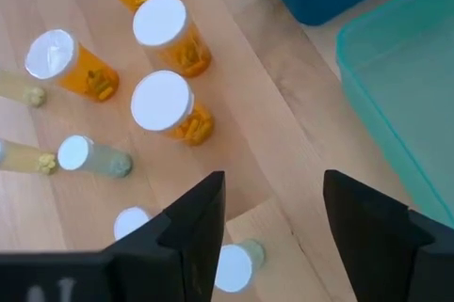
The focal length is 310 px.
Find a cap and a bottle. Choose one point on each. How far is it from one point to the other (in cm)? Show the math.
Cap: pixel (164, 96), depth ≈ 20.4 cm
Bottle: pixel (61, 62), depth ≈ 23.4 cm
Difference across the image ≈ 9.4 cm
Depth difference = 23.4 - 20.4 = 3.0 cm
Total distance = √(difference across the image² + depth difference²) = √(9.4² + 3.0²) = 9.9 cm
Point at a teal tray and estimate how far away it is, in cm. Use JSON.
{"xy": [444, 56], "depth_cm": 23.4}
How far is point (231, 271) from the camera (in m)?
0.169
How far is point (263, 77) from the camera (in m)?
0.264
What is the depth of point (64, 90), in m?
0.309
